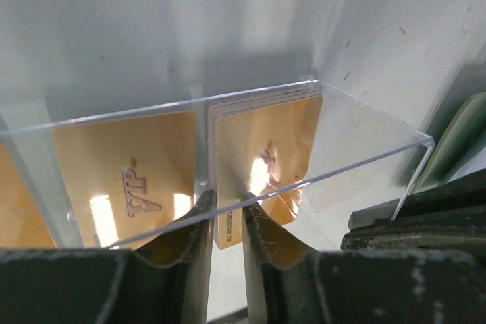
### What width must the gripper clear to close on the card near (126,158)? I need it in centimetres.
Approximately 5.6 centimetres.

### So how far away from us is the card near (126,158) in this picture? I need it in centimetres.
I'd say 12.4 centimetres.

